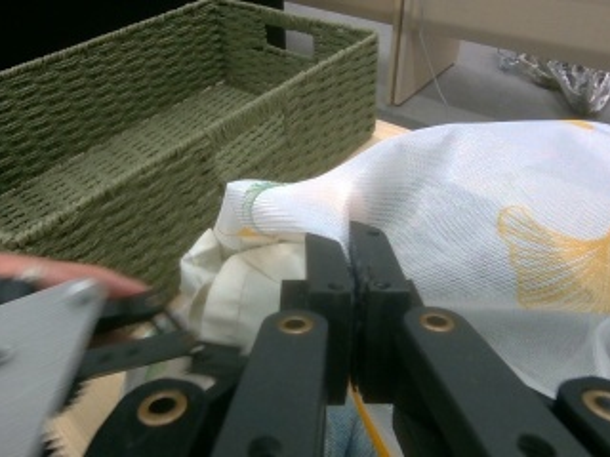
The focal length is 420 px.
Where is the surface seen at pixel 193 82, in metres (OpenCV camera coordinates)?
(-0.155, -0.204, 0.577)

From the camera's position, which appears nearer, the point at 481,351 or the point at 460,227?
the point at 481,351

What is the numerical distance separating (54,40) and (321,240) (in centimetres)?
89.7

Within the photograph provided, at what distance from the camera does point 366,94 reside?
1.459 feet

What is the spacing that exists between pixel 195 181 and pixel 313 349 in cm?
26.6

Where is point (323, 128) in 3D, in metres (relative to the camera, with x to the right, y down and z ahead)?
(0.018, -0.099, 0.409)

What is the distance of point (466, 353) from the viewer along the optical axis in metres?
0.063

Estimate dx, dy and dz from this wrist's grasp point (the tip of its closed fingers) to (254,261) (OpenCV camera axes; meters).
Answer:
(-0.024, 0.001, 0.013)

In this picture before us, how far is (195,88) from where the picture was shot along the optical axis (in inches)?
22.96

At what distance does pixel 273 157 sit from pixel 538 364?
0.277 m

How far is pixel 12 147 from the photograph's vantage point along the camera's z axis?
1.446ft

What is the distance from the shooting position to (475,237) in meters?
0.135

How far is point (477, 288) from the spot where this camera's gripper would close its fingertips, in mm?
51

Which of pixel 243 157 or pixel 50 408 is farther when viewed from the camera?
pixel 243 157

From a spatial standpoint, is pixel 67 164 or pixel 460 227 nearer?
pixel 460 227

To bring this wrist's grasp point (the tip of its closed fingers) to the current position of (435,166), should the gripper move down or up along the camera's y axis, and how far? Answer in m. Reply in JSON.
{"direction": "up", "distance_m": 0.031}

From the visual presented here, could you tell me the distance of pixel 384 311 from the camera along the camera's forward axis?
79 millimetres

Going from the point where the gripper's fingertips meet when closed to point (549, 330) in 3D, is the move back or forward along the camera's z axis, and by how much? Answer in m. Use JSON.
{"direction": "forward", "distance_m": 0.024}

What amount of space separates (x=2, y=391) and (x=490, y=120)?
72.24 inches

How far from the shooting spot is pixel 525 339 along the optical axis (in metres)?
0.138

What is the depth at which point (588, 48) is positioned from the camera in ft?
4.038

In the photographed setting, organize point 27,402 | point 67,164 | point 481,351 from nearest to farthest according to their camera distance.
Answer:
point 481,351, point 27,402, point 67,164

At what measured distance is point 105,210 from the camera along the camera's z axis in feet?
0.868

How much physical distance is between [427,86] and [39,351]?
1.990m

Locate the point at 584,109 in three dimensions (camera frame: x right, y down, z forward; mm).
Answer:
(1112, -475, 1641)

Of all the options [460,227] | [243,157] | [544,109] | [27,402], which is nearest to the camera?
[27,402]

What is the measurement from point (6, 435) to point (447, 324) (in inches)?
3.98
